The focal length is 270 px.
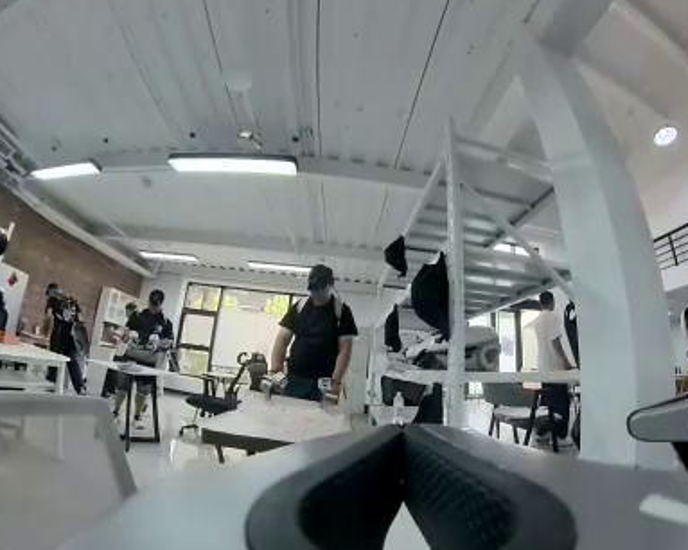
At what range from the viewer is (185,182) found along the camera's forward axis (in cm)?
326.2

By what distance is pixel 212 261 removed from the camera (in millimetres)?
5133

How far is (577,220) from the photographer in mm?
734

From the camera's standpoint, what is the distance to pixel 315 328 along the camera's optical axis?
207.4cm

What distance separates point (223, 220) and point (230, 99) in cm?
229.6

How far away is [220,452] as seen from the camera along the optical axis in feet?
4.000

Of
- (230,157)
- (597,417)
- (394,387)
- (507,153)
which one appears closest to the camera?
(597,417)

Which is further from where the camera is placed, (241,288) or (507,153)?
(241,288)

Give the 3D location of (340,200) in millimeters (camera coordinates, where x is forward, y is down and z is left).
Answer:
(3363, -926, 58)

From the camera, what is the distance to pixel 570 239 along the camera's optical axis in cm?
76.6

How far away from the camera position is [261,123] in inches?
91.66

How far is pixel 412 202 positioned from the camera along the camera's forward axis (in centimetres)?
317.6

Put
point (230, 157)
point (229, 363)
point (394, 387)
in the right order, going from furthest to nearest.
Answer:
point (229, 363) > point (394, 387) > point (230, 157)

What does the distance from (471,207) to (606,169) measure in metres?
0.717

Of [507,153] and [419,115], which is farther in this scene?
[419,115]

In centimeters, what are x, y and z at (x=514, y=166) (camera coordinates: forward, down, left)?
(98.8, -49.1, -71.7)

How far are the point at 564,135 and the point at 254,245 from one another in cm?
434.2

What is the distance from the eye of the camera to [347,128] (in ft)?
7.498

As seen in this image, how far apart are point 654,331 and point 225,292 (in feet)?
18.762

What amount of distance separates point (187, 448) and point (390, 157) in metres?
3.647

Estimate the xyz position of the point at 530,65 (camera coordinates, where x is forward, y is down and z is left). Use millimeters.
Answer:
(1034, -1157, -924)

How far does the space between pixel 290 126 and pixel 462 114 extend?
148.1cm
